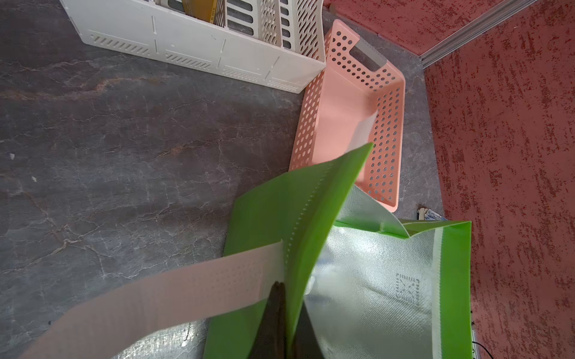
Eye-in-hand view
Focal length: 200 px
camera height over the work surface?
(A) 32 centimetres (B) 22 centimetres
(A)
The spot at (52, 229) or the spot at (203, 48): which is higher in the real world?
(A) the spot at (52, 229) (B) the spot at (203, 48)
(B)
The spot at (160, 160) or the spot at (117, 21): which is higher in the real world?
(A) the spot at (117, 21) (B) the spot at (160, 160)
(A)
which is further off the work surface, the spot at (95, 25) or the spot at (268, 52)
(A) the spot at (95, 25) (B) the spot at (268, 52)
(B)
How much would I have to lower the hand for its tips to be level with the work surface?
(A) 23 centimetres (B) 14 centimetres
(A)
